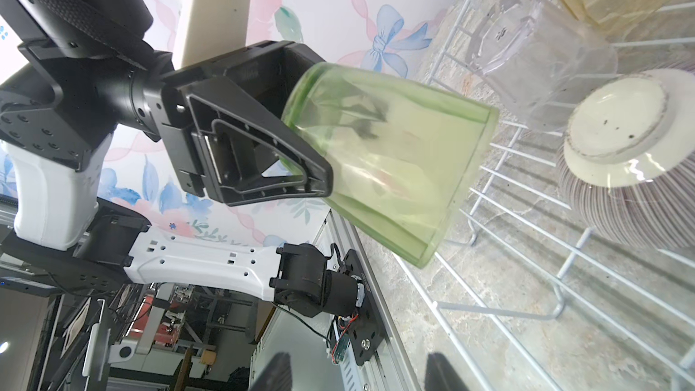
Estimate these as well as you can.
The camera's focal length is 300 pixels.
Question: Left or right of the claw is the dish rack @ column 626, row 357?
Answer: right

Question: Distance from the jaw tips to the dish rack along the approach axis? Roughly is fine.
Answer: 7cm

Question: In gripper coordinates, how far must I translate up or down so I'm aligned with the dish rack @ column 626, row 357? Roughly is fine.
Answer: down 9cm

